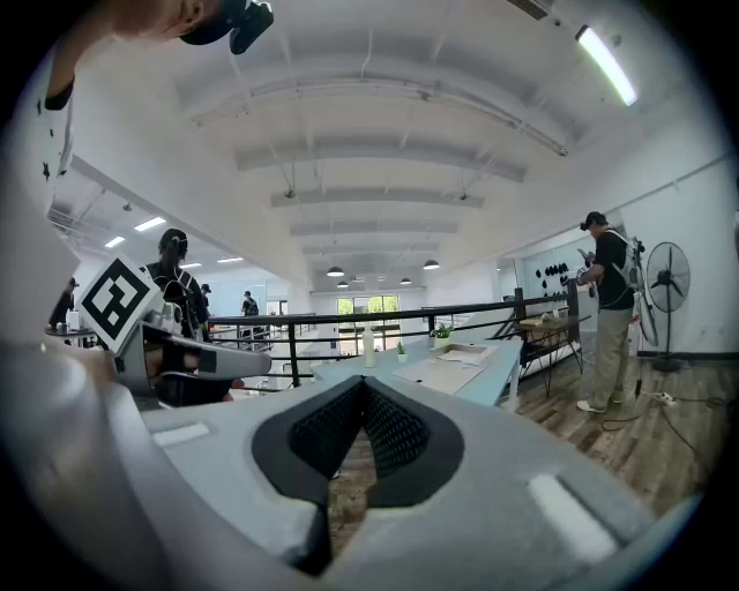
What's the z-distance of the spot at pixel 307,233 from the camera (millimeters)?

Maybe 5195 mm.

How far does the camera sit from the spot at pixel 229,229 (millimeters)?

2489 mm or so.

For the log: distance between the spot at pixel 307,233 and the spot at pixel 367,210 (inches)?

Close to 79.3 in.

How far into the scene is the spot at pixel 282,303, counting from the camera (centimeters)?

548.1 cm.

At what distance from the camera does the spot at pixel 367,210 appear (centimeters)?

463.3 cm from the camera.

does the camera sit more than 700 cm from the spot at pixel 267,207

no

